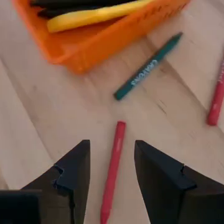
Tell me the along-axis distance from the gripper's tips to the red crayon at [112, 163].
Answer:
5.0 cm
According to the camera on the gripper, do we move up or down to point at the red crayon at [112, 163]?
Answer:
down
